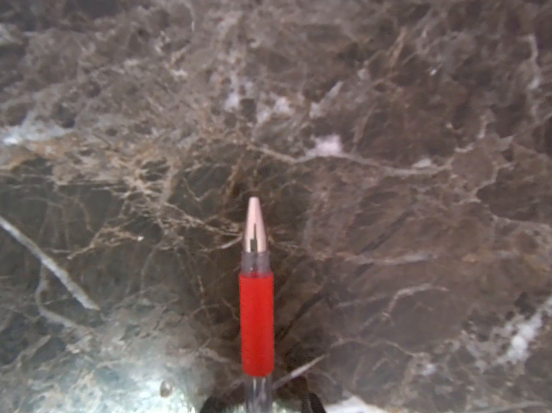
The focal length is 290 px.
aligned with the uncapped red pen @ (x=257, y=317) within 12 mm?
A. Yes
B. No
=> B
